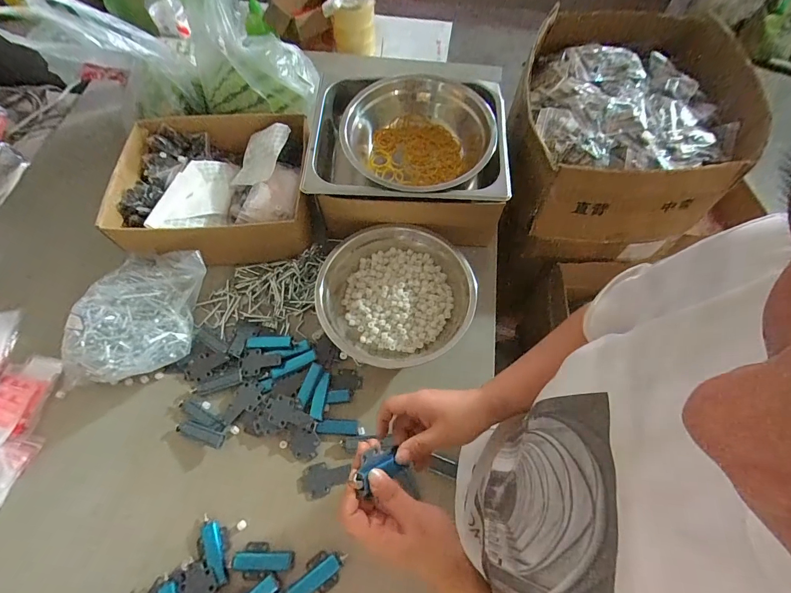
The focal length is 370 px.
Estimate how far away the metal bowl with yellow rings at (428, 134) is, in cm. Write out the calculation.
Edges: (338, 135), (498, 135)
Actual size ≈ 27.1 cm
Size in pixels = 498 - 338 = 160 px
Distance = focal length × actual size / size in pixels = 370 × 27.1 / 160 = 62.7 cm
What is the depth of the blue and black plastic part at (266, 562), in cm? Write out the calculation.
Edges: (231, 560), (294, 560)
Actual size ≈ 8.4 cm
Size in pixels = 294 - 231 = 63 px
Distance = focal length × actual size / size in pixels = 370 × 8.4 / 63 = 49.3 cm
